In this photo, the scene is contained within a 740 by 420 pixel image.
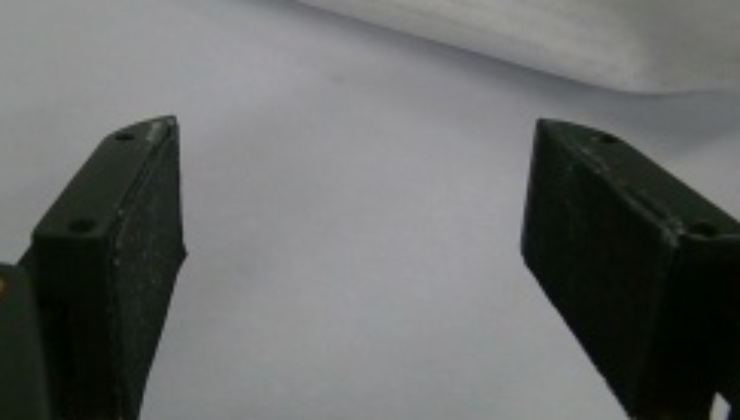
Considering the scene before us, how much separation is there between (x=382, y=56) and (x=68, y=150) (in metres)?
0.089

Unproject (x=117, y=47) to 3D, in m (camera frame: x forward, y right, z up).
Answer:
(0.155, -0.063, 0.040)

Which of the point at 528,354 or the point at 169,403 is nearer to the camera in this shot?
the point at 169,403

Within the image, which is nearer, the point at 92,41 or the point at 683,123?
the point at 92,41

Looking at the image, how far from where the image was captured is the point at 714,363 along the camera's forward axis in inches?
3.21

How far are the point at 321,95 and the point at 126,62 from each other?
5.1cm

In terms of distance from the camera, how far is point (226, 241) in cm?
14.8

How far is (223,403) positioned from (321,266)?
38 millimetres

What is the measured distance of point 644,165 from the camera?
92 millimetres

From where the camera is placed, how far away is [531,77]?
20.5 cm

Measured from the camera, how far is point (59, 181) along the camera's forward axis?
0.452 feet

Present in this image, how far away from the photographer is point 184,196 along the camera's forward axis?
0.486 ft

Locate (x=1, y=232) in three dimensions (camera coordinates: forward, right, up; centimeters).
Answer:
(13.0, -7.7, -0.5)

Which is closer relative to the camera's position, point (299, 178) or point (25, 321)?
point (25, 321)

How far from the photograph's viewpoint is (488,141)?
7.43 inches

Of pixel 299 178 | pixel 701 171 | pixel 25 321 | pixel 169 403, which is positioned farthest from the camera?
pixel 701 171

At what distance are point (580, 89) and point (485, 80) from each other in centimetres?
3.4

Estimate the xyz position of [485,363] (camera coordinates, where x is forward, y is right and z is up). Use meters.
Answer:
(0.163, 0.026, -0.036)

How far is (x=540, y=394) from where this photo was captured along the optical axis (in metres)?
0.166

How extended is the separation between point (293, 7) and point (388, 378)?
102 mm

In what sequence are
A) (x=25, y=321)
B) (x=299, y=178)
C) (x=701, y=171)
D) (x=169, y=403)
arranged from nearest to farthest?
1. (x=25, y=321)
2. (x=169, y=403)
3. (x=299, y=178)
4. (x=701, y=171)

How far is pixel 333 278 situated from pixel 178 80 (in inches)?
2.43

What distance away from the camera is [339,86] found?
176 mm
